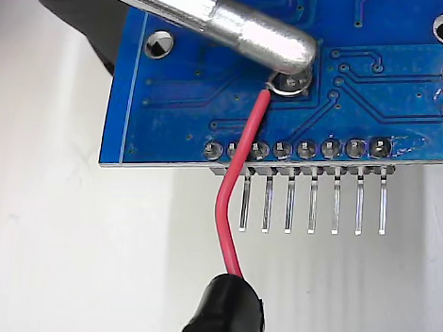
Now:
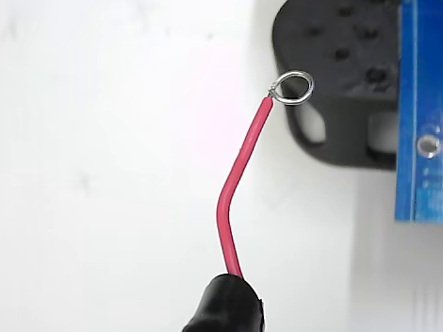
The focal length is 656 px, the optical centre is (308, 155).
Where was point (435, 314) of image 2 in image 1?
[276, 296]
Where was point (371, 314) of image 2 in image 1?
[190, 295]
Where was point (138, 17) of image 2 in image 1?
out of view
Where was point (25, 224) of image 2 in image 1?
out of view
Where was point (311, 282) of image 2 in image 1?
[121, 253]
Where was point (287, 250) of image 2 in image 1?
[98, 212]
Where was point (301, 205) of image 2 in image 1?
hidden
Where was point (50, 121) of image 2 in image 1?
out of view
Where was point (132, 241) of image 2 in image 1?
out of view
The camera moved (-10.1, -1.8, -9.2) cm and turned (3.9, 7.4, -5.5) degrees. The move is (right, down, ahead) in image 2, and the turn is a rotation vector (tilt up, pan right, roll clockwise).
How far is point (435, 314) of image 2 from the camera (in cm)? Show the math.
In image 1: (276, 296)
Lens distortion: too large to triangulate
Depth by eye ≈ 29.0 cm
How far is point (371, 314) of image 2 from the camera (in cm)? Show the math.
In image 1: (190, 295)
Lens distortion: too large to triangulate
Depth by eye ≈ 29.3 cm
